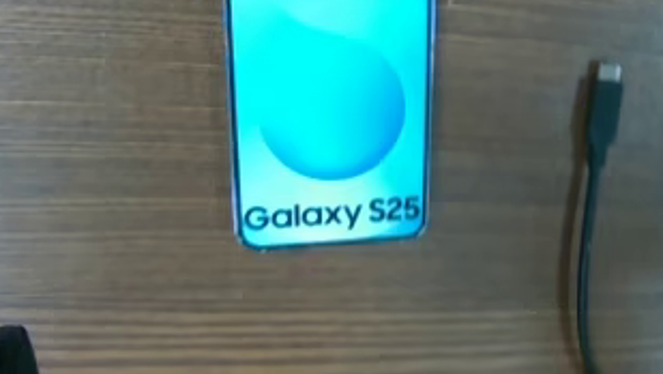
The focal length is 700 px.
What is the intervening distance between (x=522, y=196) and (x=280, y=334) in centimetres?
10.9

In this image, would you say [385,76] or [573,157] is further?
[573,157]

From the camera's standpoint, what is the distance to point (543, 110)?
26.1 cm

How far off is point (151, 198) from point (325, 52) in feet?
0.26

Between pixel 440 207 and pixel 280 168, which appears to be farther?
pixel 440 207

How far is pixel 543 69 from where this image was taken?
25.6cm

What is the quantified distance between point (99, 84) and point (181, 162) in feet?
0.12

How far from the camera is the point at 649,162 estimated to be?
0.905ft

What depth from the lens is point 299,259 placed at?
268 millimetres

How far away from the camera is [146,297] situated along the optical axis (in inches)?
10.41

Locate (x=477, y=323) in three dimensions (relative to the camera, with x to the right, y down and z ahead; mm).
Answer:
(61, 56, 290)

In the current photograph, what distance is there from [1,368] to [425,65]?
0.18 metres

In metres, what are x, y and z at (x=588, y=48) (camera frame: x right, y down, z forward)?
(0.098, -0.053, 0.255)

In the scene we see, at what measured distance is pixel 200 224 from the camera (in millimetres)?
257

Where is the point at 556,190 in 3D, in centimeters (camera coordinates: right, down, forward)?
(9.0, 0.1, 27.4)

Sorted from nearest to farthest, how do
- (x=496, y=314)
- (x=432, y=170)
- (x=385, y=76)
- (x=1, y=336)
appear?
(x=1, y=336) → (x=385, y=76) → (x=432, y=170) → (x=496, y=314)

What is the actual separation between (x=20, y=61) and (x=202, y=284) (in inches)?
3.94

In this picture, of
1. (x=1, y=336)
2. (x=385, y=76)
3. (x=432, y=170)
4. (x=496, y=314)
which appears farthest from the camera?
(x=496, y=314)

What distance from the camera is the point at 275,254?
10.47 inches

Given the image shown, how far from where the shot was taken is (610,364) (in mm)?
308

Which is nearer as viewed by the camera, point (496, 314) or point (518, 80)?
point (518, 80)

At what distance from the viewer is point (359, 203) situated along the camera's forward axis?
0.25 m

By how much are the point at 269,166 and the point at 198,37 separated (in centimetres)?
5.0
